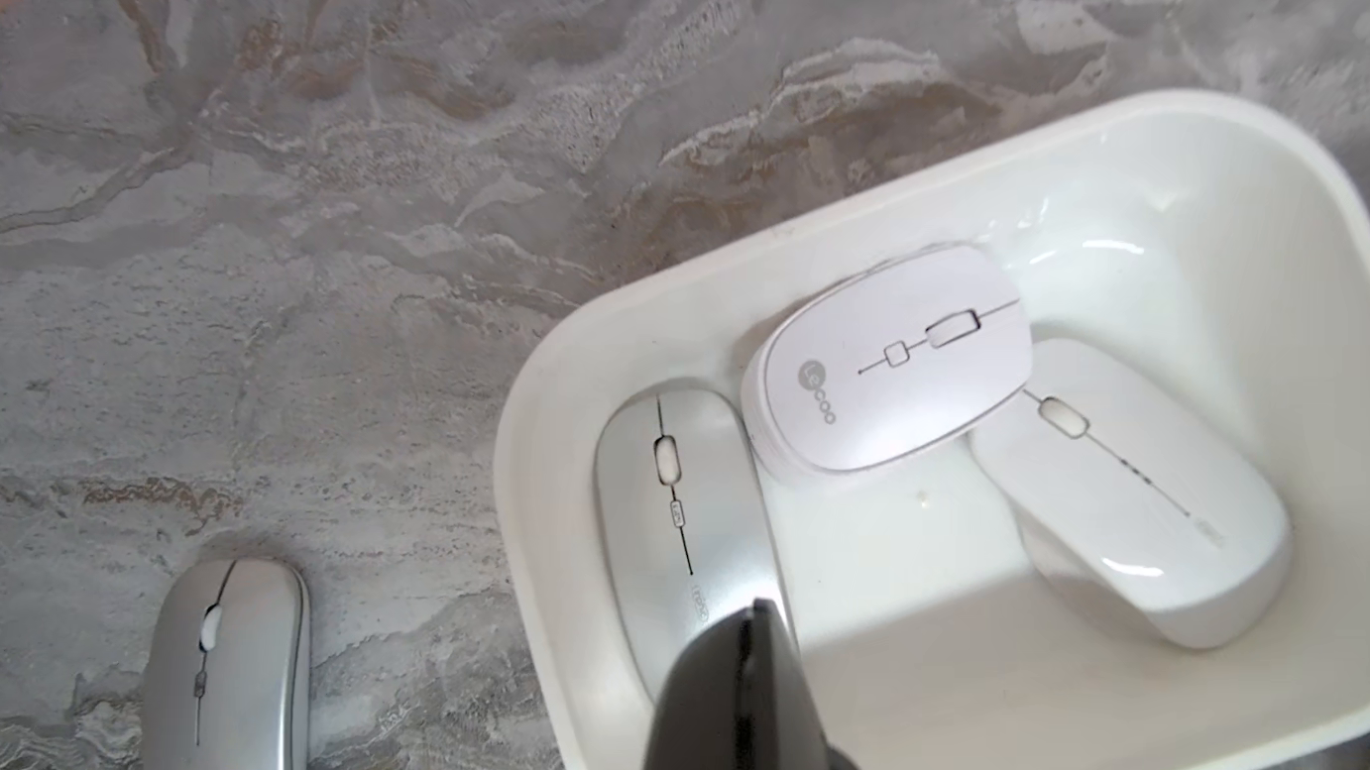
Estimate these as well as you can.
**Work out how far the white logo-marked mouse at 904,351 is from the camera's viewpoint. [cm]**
about 21 cm

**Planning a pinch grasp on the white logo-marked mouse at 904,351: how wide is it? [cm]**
about 6 cm

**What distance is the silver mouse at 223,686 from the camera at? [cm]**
about 24 cm

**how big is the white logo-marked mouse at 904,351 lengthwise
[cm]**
about 10 cm

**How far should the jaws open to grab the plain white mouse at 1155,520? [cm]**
about 7 cm

